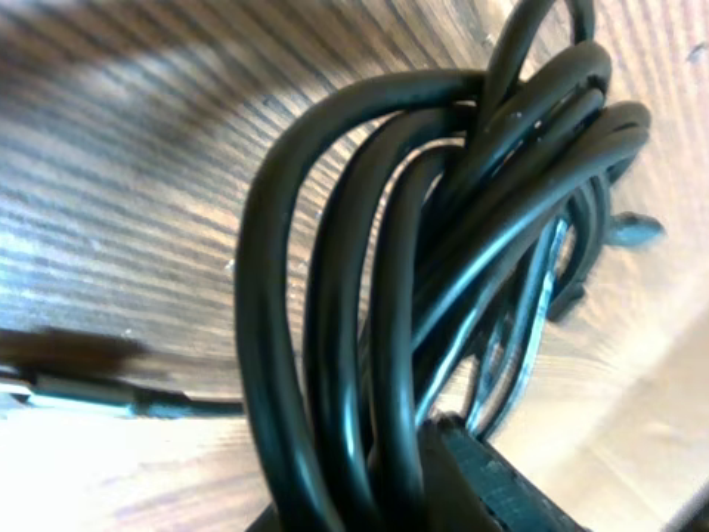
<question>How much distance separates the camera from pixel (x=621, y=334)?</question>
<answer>0.442 meters</answer>
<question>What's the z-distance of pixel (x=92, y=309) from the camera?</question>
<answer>0.103 meters</answer>
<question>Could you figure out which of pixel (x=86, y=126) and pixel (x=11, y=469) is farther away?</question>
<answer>pixel (x=11, y=469)</answer>
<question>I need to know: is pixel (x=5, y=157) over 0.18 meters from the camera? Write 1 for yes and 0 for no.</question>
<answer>0</answer>
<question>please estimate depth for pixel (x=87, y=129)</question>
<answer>0.081 meters</answer>
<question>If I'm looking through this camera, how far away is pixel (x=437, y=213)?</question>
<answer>0.069 meters</answer>
